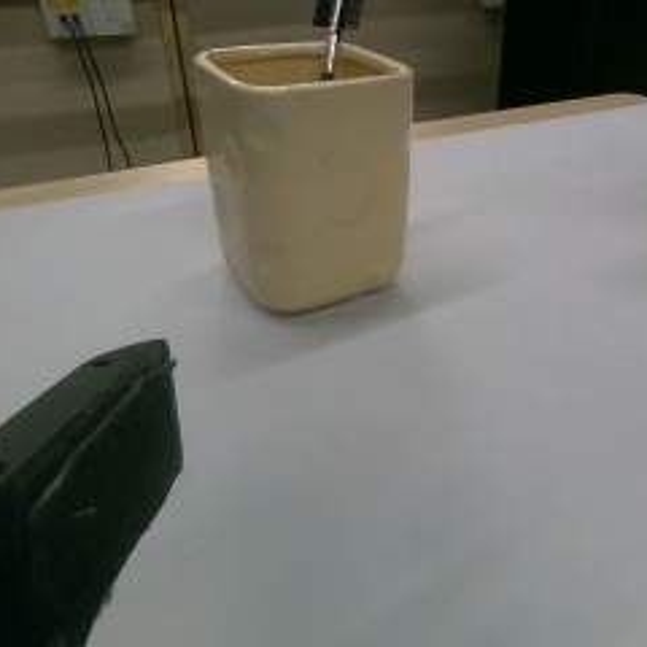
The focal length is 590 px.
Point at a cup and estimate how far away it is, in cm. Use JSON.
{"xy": [303, 133], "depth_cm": 23.3}
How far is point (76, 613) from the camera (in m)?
0.06
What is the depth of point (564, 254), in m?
0.35
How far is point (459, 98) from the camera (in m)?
1.83
